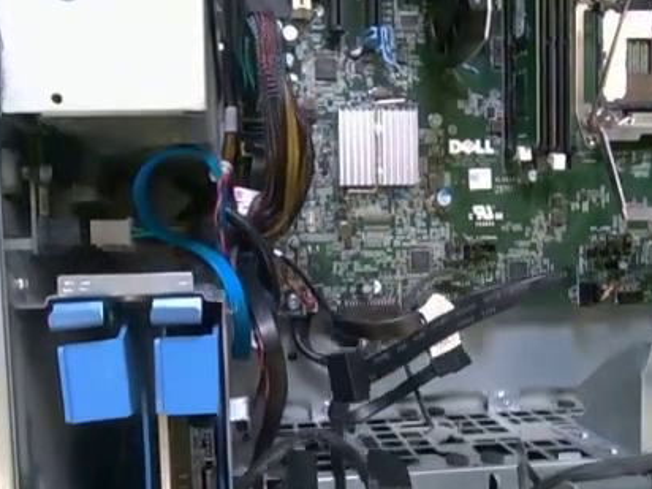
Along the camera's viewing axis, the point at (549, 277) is 367 millimeters out.
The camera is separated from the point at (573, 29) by 363 millimeters.
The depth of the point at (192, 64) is 195 millimeters.
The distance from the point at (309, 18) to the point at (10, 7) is 184 millimeters.
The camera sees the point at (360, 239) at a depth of 349 millimeters.
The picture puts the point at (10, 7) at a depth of 186 millimeters.
